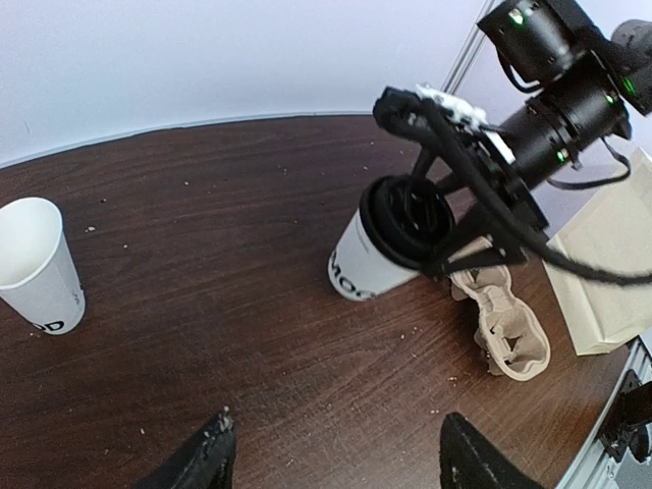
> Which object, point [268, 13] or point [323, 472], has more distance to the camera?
Point [268, 13] is further away.
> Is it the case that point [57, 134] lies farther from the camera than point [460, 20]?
no
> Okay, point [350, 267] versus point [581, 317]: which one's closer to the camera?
Point [350, 267] is closer.
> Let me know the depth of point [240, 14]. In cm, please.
It's 41.0 centimetres away.
